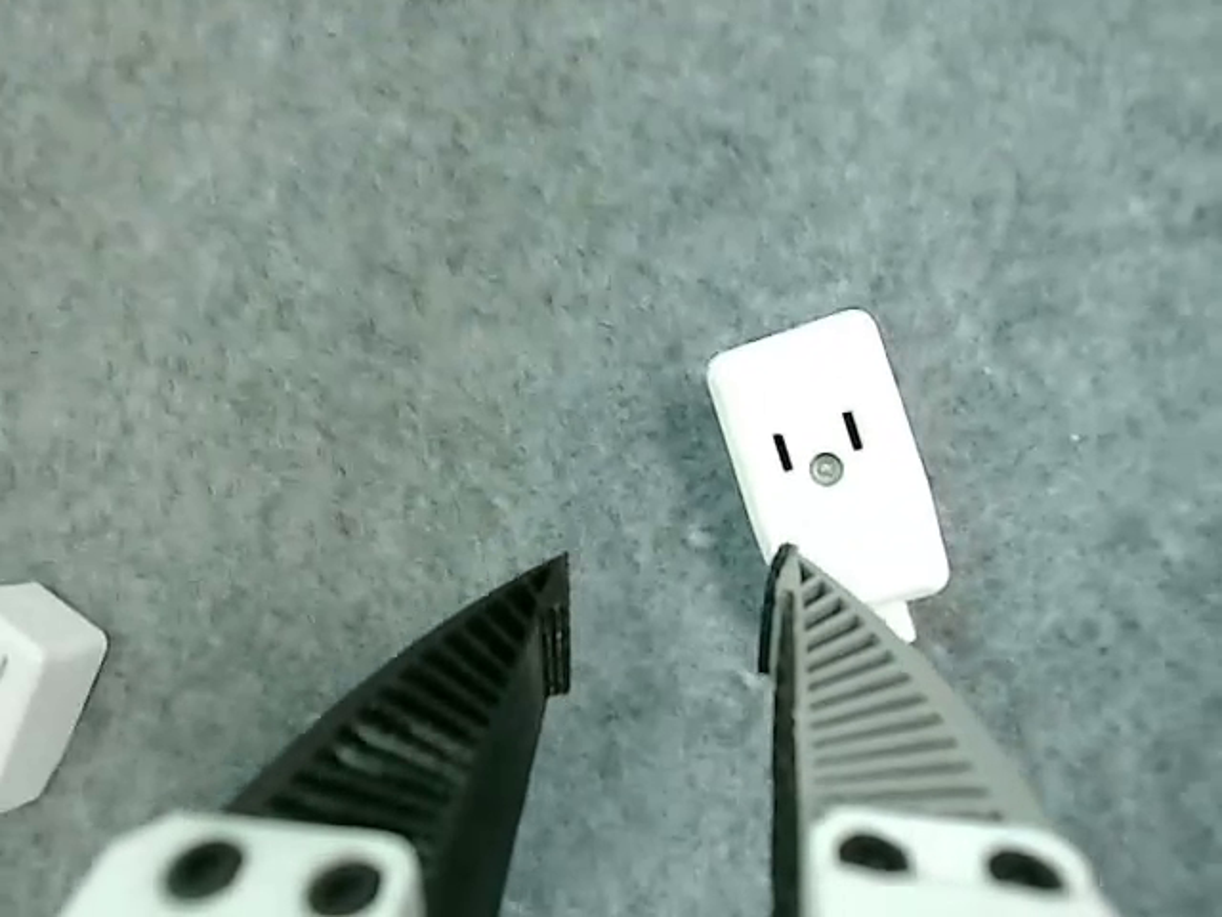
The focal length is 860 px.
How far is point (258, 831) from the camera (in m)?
0.077
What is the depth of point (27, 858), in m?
0.211
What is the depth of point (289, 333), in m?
0.194
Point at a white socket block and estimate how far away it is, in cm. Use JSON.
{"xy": [52, 650], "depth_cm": 18.7}
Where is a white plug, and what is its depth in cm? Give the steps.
Pixel: (816, 430)
Opposite edges: (751, 517), (922, 461)
Span in the image = √((922 - 751)² + (517 - 461)²) = 180 px
Real span ≈ 2.8 cm
Distance from the camera = focal length · real span / span in the image = 860 · 2.8 / 180 = 13.4 cm
